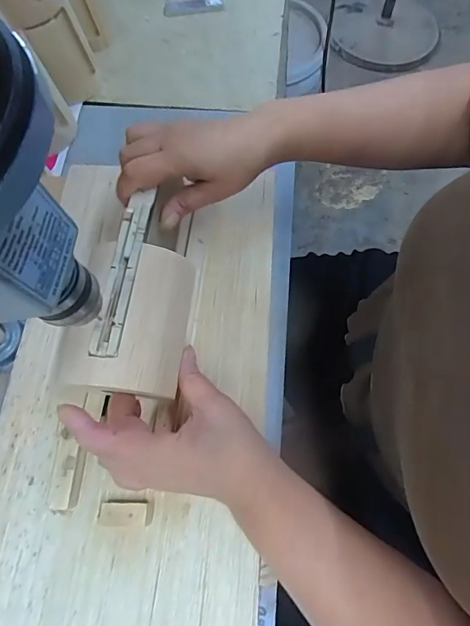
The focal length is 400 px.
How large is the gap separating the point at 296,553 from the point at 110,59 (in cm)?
55.9

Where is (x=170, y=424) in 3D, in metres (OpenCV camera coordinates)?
(-0.047, 0.081, 0.327)

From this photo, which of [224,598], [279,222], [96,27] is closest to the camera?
[224,598]

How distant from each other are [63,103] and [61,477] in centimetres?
37.5

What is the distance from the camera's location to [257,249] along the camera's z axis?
0.37 meters

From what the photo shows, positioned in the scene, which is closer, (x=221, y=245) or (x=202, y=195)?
(x=202, y=195)

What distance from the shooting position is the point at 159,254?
0.955 ft

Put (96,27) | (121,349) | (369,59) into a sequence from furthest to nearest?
(369,59)
(96,27)
(121,349)

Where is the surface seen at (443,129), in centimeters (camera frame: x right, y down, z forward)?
(16.9, -15.0, 29.6)

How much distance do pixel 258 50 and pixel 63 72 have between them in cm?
23.6

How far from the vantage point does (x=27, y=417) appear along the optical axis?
0.35m

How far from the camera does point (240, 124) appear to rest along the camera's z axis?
0.29 metres

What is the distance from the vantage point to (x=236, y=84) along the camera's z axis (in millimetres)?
474

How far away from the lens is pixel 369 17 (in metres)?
1.31

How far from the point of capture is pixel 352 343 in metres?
0.40

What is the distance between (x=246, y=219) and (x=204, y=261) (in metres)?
0.06

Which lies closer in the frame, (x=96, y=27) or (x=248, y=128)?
(x=248, y=128)

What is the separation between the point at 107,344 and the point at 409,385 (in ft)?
0.61

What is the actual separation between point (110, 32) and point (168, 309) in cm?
43.0

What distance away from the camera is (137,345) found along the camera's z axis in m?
0.28

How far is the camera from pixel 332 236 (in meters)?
1.15

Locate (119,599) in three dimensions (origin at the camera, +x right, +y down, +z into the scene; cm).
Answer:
(-7.6, 18.9, 30.7)

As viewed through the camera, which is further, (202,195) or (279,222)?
(279,222)
